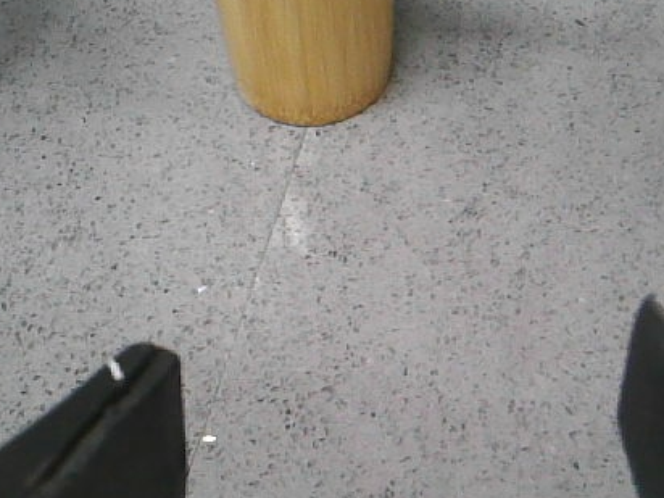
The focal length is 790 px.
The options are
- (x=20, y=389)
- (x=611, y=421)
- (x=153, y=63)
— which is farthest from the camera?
(x=153, y=63)

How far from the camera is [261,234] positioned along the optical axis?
348mm

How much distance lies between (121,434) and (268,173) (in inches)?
10.75

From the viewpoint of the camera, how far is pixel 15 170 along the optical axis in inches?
14.75

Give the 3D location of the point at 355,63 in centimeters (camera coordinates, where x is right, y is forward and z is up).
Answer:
(1.0, 34.8, 8.3)

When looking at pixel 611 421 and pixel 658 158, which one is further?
pixel 658 158

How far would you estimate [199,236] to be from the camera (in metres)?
0.350

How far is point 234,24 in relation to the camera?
0.337 meters

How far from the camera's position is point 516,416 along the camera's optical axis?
0.300 metres

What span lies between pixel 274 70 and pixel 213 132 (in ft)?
0.165

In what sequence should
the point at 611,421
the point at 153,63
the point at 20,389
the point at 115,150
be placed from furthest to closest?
the point at 153,63
the point at 115,150
the point at 20,389
the point at 611,421

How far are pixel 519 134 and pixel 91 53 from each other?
22.1cm

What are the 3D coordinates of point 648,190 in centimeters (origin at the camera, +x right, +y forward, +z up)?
(14.1, 34.6, 2.6)

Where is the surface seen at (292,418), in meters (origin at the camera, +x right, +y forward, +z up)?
(-0.014, 0.307, -0.063)

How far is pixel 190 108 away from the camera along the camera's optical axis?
15.24 inches

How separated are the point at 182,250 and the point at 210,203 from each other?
1.01 inches

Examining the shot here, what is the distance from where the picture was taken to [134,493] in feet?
0.335

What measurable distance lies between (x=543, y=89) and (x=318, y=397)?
187 millimetres

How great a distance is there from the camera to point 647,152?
35.7 cm

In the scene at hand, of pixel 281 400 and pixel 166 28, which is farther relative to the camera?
pixel 166 28

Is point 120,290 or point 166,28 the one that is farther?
point 166,28

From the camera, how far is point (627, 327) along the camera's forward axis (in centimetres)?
31.5

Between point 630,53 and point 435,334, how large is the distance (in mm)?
186
